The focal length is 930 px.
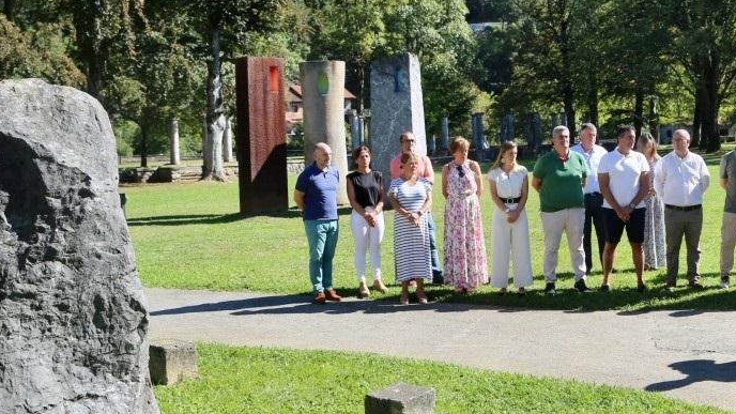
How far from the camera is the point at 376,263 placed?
11605 millimetres

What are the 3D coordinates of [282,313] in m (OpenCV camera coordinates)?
(-0.95, 1.21, 10.86)

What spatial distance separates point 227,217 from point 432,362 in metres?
15.2

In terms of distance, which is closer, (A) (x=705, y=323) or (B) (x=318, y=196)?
(A) (x=705, y=323)

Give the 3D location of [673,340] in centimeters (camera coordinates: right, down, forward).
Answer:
(280, 123, 842)

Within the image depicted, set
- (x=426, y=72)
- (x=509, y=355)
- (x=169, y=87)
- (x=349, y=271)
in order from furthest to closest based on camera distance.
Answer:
(x=426, y=72)
(x=169, y=87)
(x=349, y=271)
(x=509, y=355)

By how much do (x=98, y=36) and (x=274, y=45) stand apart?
36.7ft

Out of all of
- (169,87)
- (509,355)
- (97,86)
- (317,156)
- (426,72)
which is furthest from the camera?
(426,72)

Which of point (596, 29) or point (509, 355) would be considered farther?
point (596, 29)

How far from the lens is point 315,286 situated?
1145 cm

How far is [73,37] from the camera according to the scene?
33721 mm

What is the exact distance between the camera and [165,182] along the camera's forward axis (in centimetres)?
3931

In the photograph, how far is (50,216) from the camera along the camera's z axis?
4807mm

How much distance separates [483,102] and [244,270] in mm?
50134

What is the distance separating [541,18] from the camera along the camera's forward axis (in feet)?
164

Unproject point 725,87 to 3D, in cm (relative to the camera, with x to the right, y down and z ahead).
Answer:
(1828, -610, 4597)

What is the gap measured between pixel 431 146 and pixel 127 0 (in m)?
29.5

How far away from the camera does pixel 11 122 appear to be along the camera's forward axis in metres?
4.81

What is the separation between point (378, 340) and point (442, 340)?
639 mm

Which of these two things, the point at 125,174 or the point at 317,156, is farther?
the point at 125,174

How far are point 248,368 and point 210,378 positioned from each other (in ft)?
1.26

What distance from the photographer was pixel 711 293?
33.9 ft

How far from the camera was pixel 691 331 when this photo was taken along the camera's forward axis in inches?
344
